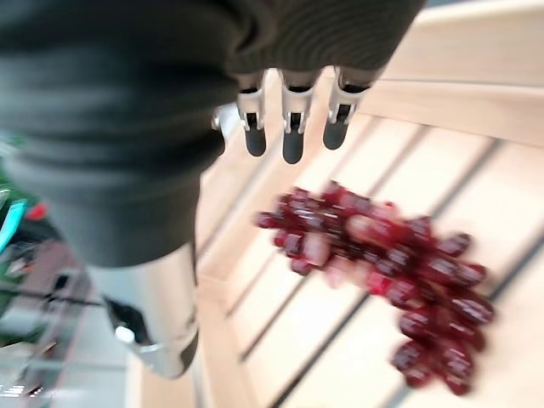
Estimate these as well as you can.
distance camera to the spot at <76, 20> (cm)	4
distance camera to the spot at <291, 149> (cm)	17
distance camera to the spot at <301, 131> (cm)	16
distance camera to the spot at <315, 167> (cm)	38
distance camera to the spot at <172, 371> (cm)	9
distance camera to the spot at <303, 25> (cm)	6
distance camera to the spot at <343, 119> (cm)	15
